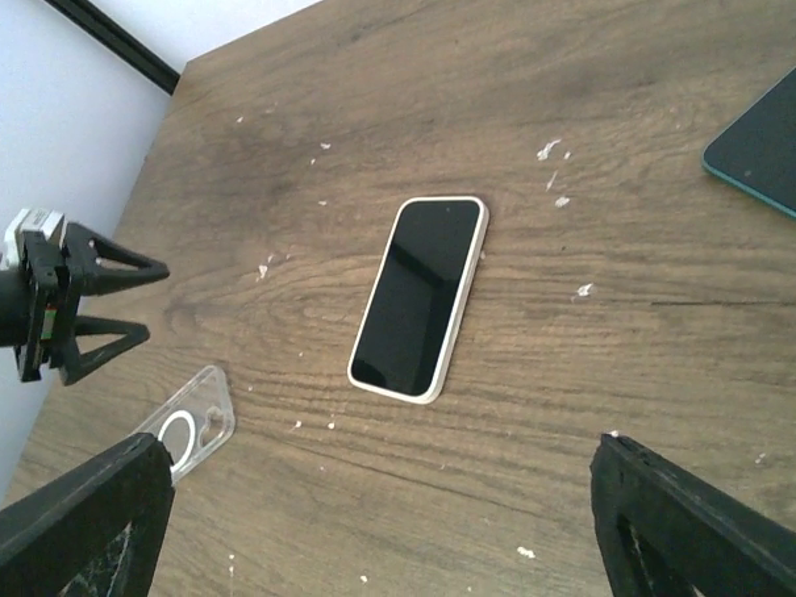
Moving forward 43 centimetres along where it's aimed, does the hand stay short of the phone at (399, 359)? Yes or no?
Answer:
No.
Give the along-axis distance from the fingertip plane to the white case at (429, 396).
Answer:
About 0.196 metres.
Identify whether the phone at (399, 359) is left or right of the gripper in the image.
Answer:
Right.
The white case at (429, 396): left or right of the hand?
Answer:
Right.
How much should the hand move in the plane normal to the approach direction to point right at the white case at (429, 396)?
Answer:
Right: 0.032 metres / down: 0.135 metres.
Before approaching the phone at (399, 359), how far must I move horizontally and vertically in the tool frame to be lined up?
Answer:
Right: 0.014 metres / down: 0.126 metres.
